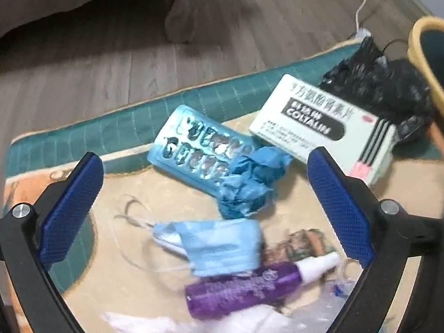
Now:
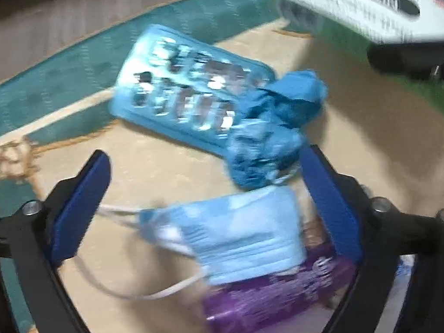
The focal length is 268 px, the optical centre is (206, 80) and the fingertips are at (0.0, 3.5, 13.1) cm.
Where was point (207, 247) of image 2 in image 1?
[195, 249]
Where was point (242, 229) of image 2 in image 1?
[218, 240]
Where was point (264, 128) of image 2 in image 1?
[240, 180]
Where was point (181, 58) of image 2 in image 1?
[197, 130]
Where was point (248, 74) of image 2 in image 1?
[242, 145]
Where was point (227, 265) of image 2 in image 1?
[206, 264]
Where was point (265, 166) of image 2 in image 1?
[240, 204]
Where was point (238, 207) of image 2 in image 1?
[218, 227]
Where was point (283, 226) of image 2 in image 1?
[244, 242]
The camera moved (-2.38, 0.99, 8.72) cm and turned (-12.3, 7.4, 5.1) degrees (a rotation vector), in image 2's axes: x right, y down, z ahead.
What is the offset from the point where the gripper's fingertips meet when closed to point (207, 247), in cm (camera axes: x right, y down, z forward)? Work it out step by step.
Same point in image 1: (195, 249)
Lens distortion: too large to triangulate
Estimated depth: about 11.3 cm
Right of the camera: about 0.1 cm
Down from the camera: about 8.3 cm
Offset = (right, down, depth) - fingertips = (0.1, 8.3, 11.3) - (0.0, 3.5, 13.1) = (0.1, 4.8, -1.8) cm
Would closing now pinch that exact spot? no
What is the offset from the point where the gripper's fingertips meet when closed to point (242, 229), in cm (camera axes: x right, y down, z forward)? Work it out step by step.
Same point in image 1: (218, 240)
Lens distortion: too large to triangulate
Estimated depth: about 11.5 cm
Right of the camera: about 1.7 cm
Down from the camera: about 7.3 cm
Offset = (right, down, depth) - fingertips = (1.7, 7.3, 11.5) - (0.0, 3.5, 13.1) = (1.7, 3.8, -1.6) cm
Would closing now pinch that exact spot? no
